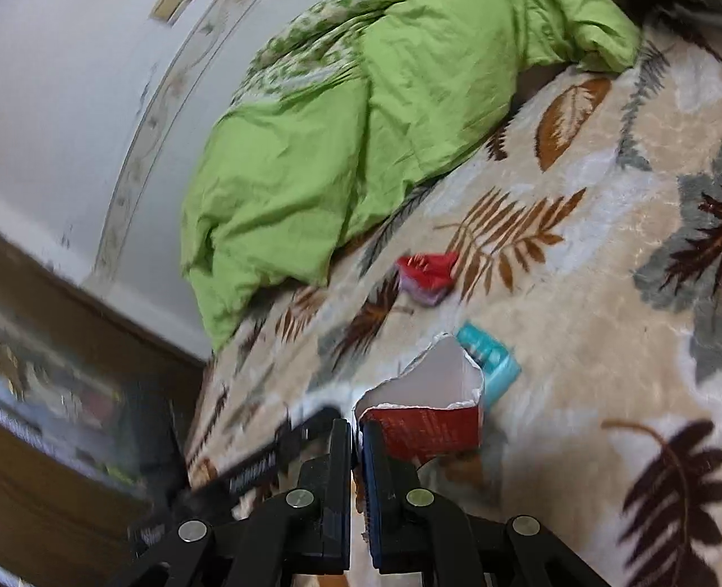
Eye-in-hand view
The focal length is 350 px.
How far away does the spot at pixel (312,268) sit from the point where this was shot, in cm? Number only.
53

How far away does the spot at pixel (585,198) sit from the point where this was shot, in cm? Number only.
23

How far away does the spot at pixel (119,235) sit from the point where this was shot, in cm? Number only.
95

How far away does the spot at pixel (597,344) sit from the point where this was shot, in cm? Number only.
17

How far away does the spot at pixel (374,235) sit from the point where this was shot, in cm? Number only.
51

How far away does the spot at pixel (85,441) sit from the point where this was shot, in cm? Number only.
72

